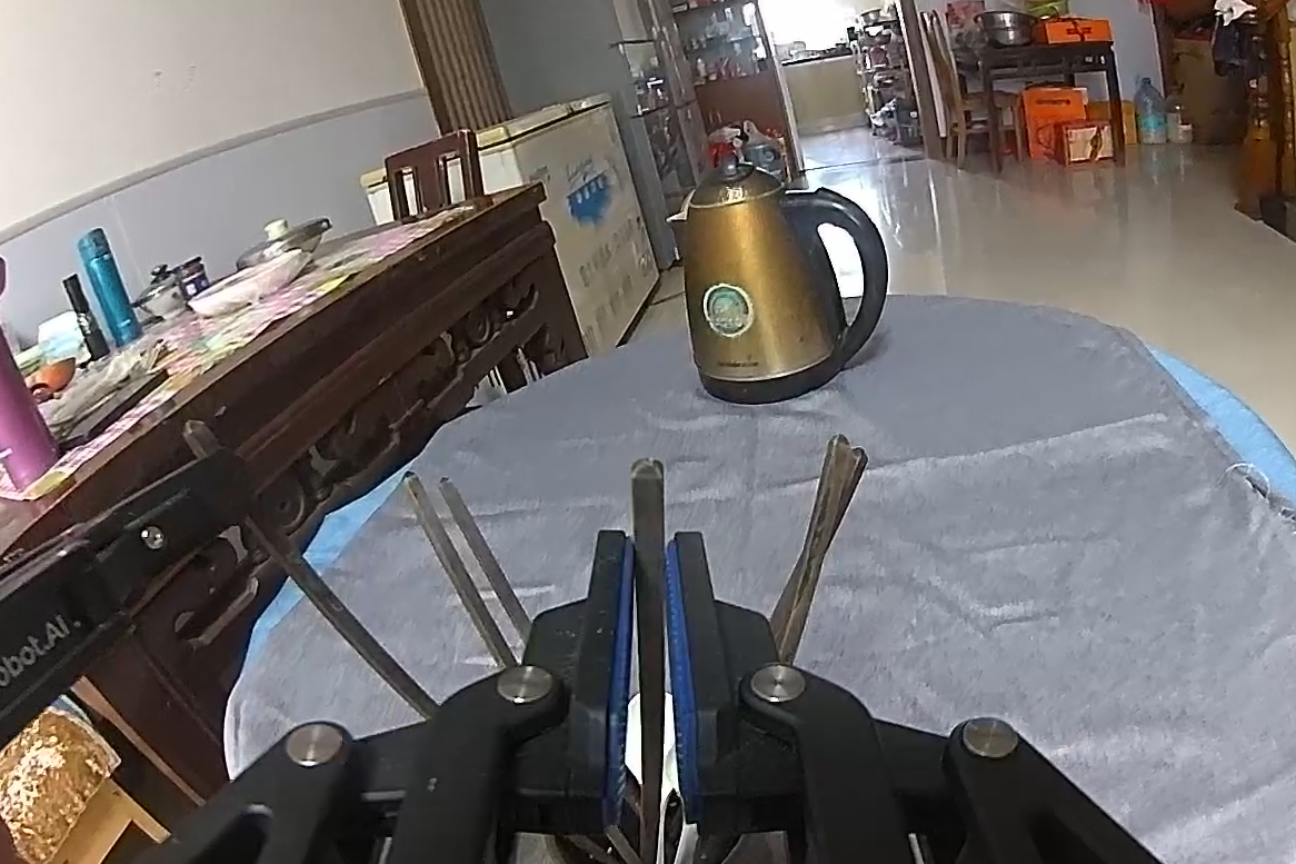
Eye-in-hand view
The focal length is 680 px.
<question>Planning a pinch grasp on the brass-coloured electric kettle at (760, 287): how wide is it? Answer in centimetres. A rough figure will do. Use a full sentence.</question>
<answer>The brass-coloured electric kettle at (760, 287) is roughly 20cm across.</answer>
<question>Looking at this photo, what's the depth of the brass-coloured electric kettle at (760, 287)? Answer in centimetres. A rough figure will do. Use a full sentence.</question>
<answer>From the lens, the brass-coloured electric kettle at (760, 287) is about 62cm away.</answer>
